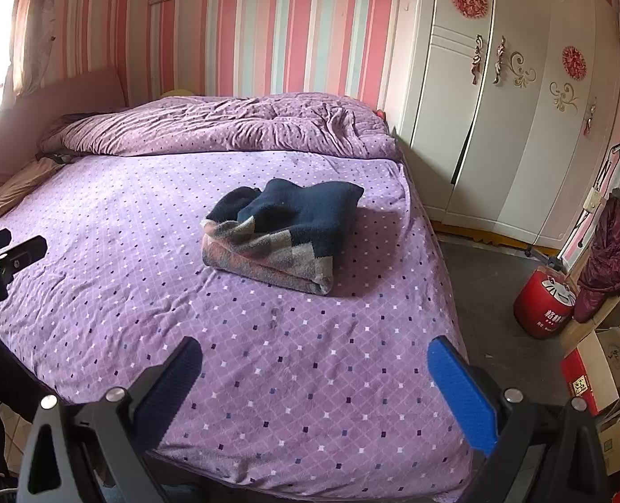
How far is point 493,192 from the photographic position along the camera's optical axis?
4.385ft

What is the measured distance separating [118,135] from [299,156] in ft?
3.053

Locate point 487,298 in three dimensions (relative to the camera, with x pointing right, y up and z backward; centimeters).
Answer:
(94.4, -24.6, -122.8)

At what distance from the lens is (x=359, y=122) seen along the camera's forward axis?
1175mm

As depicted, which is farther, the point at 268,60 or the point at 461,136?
the point at 268,60

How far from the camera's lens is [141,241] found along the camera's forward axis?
0.584m

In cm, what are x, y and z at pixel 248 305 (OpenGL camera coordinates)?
(-10.5, -9.2, -45.5)

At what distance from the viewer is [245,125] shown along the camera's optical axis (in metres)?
1.040

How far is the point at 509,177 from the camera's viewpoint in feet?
4.112

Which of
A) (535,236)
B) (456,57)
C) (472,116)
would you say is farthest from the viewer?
(535,236)

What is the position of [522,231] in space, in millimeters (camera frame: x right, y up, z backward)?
(1427, 143, -1437)

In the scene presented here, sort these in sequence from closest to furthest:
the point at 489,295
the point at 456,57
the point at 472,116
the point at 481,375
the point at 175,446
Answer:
the point at 481,375 → the point at 175,446 → the point at 456,57 → the point at 472,116 → the point at 489,295

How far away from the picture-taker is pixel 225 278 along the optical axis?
509 millimetres

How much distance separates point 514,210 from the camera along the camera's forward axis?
136.9 centimetres

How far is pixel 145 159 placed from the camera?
1.020 m

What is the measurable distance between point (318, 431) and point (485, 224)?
1.653m

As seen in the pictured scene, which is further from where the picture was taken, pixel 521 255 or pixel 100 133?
pixel 521 255

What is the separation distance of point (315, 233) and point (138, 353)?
374 mm

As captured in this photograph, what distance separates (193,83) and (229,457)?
2264 millimetres

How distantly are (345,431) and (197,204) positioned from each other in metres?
0.672

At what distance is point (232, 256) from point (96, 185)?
84.6 cm

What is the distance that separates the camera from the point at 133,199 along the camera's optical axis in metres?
0.746
